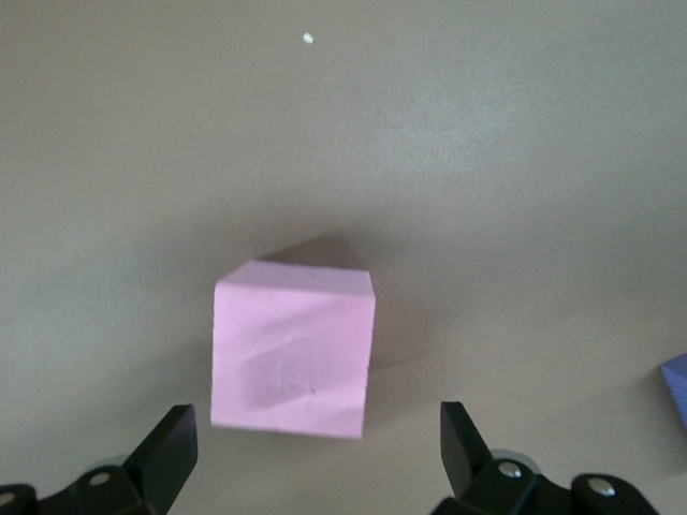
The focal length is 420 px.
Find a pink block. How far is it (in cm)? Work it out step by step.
Location: (292, 335)
Endpoints: (213, 341), (369, 355)
Size in pixels = √((369 − 213)² + (355 − 341)²) = 157 px
Real size ≈ 6.2 cm
Depth = focal length × real size / size in pixels = 420 × 6.2 / 157 = 16.6 cm
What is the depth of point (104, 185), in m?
0.214
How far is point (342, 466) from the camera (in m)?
0.234
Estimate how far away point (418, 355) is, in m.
0.225
